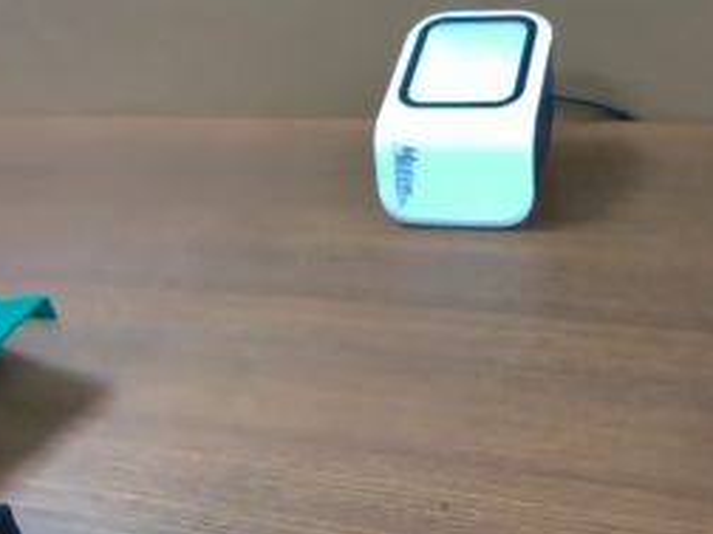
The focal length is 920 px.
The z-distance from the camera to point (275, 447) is 0.387 meters.
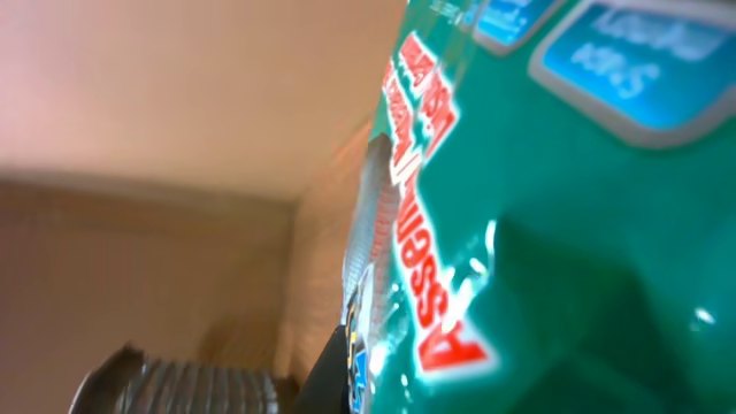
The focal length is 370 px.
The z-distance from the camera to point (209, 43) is 0.322 meters.
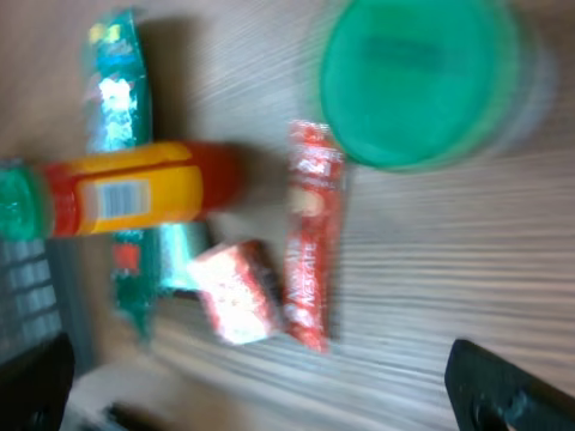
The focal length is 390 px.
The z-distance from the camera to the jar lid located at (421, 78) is 0.129 meters.
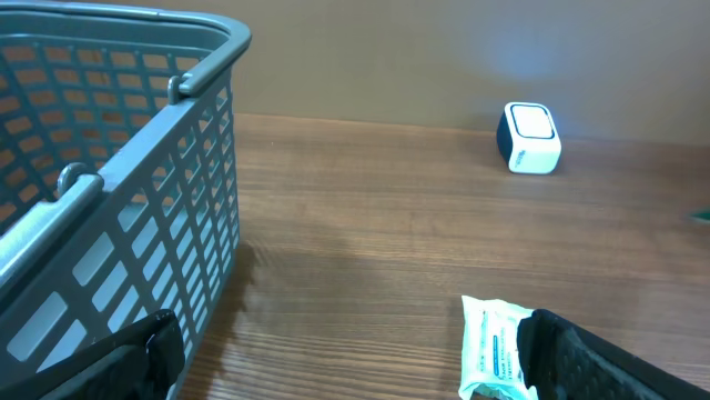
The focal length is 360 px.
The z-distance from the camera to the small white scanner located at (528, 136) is 0.642 meters.
